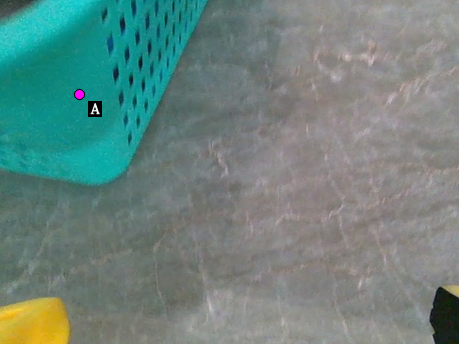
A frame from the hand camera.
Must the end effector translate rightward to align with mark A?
no
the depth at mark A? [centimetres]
approx. 11.6 cm
